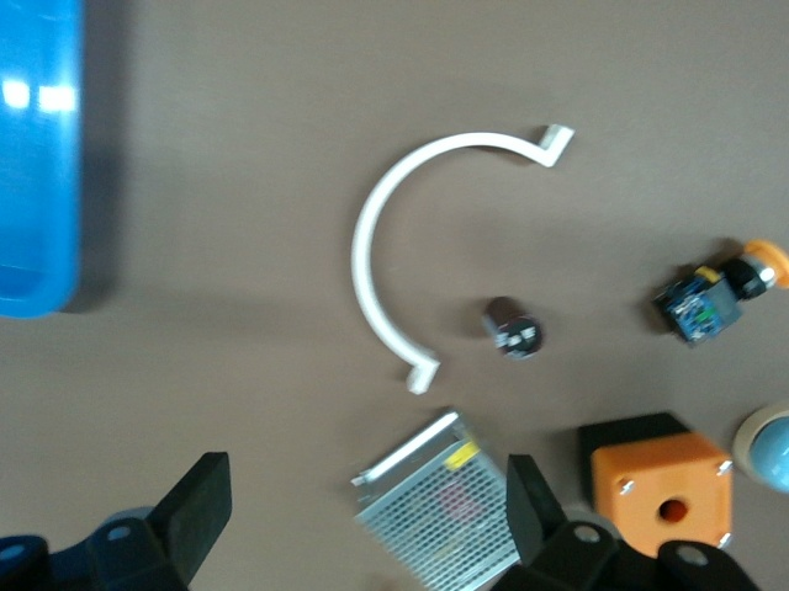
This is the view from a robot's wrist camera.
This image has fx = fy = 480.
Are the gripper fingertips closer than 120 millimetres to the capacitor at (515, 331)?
Nope.

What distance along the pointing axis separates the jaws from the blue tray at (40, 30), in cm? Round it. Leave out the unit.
14

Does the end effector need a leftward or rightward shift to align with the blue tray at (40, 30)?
left

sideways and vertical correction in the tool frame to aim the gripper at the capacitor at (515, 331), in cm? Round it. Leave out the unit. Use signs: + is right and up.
8, 3

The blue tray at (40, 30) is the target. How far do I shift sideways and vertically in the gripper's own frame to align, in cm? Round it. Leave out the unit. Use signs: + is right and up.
-20, 21

